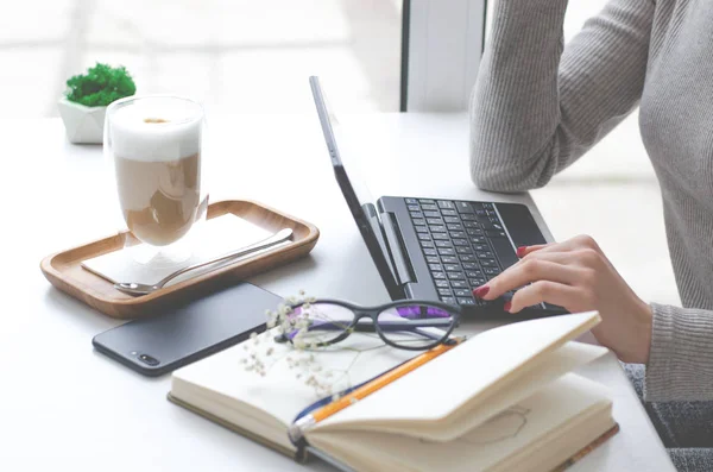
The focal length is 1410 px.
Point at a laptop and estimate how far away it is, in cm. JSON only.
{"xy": [435, 238], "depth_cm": 125.7}
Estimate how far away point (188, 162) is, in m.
1.194
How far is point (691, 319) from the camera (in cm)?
114.5
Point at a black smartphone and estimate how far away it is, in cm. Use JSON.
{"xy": [189, 329], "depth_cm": 111.2}
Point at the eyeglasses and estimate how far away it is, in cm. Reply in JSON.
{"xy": [372, 319], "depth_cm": 105.1}
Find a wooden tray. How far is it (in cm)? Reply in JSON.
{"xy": [183, 290], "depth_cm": 116.0}
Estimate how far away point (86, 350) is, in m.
1.101
